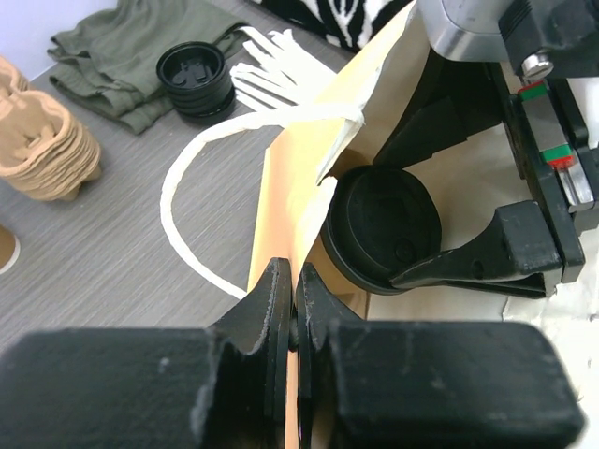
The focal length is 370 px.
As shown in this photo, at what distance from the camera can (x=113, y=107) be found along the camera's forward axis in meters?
0.486

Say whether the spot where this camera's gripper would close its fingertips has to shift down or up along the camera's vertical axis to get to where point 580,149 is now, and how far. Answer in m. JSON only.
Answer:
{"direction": "up", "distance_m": 0.043}

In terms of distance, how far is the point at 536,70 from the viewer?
0.084m

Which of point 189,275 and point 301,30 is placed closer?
point 189,275

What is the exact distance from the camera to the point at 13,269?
457 millimetres

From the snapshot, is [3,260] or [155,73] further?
[155,73]

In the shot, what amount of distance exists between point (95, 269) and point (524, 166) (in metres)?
0.467

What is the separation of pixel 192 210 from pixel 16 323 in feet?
0.796

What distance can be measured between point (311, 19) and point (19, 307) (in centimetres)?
55.6

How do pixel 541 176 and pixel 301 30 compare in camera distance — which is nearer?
pixel 541 176

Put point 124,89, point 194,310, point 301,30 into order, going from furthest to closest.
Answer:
1. point 301,30
2. point 124,89
3. point 194,310

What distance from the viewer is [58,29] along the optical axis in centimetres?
57.3

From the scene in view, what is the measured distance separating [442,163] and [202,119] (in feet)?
1.154

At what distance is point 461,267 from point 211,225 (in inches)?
13.95

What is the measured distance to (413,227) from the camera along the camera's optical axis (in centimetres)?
23.6

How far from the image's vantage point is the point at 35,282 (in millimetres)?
449

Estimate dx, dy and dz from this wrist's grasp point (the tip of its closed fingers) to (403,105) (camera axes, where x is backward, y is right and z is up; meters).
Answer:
(-0.053, 0.060, 0.085)

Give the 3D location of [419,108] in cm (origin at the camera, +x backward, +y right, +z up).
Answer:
(-19.1, 6.2, 6.1)

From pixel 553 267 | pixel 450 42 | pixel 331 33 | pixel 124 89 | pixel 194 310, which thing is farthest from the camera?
pixel 331 33

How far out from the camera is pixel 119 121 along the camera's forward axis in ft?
1.740

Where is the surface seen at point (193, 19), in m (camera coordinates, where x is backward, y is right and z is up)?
(-0.574, -0.169, 0.327)

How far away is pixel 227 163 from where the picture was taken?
49.6 centimetres

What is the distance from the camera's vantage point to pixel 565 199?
11.4cm

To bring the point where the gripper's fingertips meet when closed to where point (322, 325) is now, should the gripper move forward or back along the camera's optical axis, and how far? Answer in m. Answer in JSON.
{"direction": "back", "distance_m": 0.065}

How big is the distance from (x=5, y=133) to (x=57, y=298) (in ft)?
0.681

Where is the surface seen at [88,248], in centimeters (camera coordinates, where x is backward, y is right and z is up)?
(-46.2, -26.8, -2.8)

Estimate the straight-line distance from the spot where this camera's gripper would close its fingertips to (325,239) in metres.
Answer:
0.080
